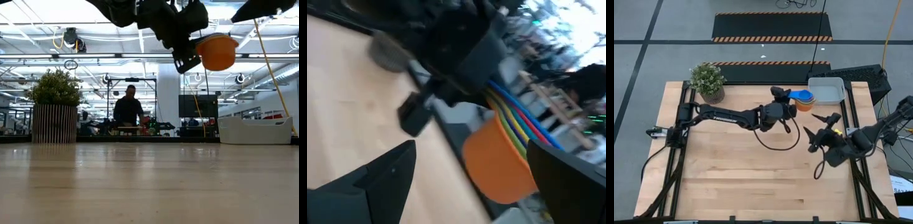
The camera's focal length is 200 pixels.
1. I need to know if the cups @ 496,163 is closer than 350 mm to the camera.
Yes.
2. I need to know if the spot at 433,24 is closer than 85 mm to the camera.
No.
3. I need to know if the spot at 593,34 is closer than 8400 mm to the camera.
Yes.
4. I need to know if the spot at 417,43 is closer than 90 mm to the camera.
No.
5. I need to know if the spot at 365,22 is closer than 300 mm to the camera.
Yes.
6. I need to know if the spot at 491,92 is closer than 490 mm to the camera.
Yes.
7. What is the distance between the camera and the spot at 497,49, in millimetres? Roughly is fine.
152 mm.
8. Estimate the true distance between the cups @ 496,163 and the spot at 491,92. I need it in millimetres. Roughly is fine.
71 mm.
